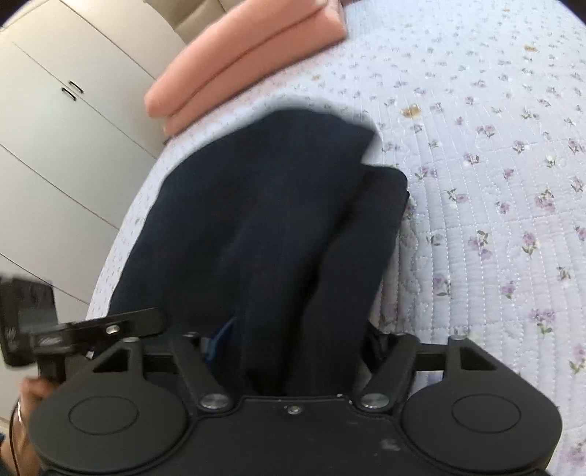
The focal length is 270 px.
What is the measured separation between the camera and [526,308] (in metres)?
0.10

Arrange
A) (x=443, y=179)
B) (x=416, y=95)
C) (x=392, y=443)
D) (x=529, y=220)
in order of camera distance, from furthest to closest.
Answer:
(x=416, y=95), (x=443, y=179), (x=529, y=220), (x=392, y=443)

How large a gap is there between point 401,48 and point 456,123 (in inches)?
9.23

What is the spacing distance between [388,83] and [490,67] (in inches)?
5.27

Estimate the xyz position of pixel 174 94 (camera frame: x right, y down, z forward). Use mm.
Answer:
(-331, -431, 593)

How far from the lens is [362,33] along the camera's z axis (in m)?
0.41

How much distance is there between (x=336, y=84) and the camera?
33.9 cm

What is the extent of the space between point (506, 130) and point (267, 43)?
539 millimetres

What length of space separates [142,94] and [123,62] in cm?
28.8

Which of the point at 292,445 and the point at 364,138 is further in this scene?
the point at 364,138

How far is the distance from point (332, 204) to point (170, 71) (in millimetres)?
744

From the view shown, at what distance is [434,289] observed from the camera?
14.5 centimetres

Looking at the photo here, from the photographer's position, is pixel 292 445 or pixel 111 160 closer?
pixel 292 445

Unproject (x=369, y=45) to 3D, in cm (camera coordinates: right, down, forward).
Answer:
(12.9, -36.4, 36.2)

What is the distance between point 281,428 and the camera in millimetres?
50

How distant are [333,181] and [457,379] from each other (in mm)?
112

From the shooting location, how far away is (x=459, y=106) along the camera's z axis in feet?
0.63

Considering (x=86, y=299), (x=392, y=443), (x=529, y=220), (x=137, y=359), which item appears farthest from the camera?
(x=86, y=299)

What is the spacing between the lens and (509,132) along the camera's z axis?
15.2 centimetres

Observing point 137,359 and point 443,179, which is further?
point 443,179

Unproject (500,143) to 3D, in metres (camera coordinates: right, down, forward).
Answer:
(0.159, -0.085, 0.154)

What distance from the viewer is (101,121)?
3.520 feet

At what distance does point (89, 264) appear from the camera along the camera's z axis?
3.419ft
